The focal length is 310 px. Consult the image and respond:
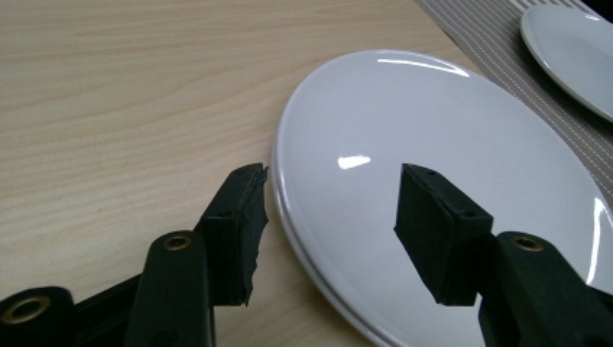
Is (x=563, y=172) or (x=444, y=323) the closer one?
(x=444, y=323)

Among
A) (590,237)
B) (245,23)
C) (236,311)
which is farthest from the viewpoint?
(245,23)

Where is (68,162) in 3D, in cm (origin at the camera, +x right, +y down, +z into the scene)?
(-11.9, -0.6, 15.6)

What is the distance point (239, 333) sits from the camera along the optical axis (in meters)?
0.133

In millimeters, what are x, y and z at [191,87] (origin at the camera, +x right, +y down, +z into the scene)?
(-73, -55, 199)

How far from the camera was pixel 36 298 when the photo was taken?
0.058 meters

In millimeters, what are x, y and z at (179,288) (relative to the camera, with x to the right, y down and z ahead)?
(-23, 21, 57)

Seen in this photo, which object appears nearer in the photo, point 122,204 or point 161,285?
point 161,285

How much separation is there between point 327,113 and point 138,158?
110 millimetres

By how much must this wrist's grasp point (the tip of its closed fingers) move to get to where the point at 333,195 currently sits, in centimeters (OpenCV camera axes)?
(0.5, 0.4, 5.5)

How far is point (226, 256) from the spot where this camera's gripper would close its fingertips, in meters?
0.049

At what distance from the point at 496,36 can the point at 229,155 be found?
1.028 ft

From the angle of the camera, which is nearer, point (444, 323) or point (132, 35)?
point (444, 323)

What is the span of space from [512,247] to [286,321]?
10.3 cm

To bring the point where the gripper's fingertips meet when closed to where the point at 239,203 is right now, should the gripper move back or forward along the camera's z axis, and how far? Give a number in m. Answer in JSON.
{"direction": "back", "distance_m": 0.034}

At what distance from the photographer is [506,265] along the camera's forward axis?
63 millimetres

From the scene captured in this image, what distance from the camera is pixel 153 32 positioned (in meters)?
0.219

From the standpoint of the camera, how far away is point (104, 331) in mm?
62

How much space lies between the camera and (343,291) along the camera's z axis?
0.418 feet

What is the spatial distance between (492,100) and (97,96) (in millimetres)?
263

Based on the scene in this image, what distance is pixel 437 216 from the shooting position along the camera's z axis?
0.079 meters

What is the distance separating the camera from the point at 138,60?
20.2 centimetres

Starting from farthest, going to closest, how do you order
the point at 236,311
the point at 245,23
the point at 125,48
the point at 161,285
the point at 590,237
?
the point at 245,23 → the point at 125,48 → the point at 590,237 → the point at 236,311 → the point at 161,285

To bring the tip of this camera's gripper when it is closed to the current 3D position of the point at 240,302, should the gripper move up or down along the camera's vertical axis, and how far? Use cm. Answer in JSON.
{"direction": "down", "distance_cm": 2.5}

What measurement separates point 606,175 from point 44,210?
1.210ft

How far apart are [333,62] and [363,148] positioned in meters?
0.060

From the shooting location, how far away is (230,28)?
239mm
